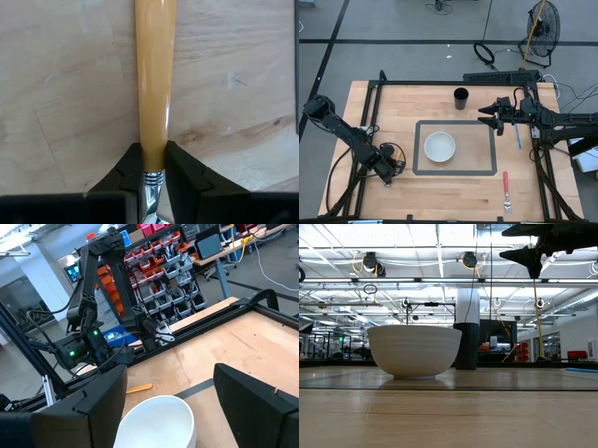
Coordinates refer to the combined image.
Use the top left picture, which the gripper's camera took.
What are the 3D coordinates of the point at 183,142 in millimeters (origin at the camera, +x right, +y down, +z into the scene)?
(16, 15, 100)

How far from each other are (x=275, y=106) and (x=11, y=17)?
0.403ft

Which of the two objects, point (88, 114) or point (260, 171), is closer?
point (88, 114)

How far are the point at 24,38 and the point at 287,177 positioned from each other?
14.7cm

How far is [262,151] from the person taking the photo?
0.11 m

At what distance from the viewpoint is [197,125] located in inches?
3.88

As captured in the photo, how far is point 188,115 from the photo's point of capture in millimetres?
96

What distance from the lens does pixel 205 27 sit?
0.09 metres

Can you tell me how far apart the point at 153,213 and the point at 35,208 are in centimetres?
7.9

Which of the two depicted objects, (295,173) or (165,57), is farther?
(295,173)

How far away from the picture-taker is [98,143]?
0.09m

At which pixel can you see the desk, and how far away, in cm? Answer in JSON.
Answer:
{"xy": [25, 93], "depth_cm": 8.0}

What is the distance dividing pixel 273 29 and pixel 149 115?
0.219ft

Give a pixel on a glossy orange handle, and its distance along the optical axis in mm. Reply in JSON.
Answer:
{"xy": [153, 75], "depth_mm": 82}

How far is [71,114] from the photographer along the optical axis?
86mm

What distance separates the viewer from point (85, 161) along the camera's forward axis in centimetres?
9.3

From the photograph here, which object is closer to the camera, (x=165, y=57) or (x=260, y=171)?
(x=165, y=57)

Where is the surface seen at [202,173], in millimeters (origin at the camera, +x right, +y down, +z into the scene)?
(18, 21, 71)

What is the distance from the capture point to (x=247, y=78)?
9.7 centimetres
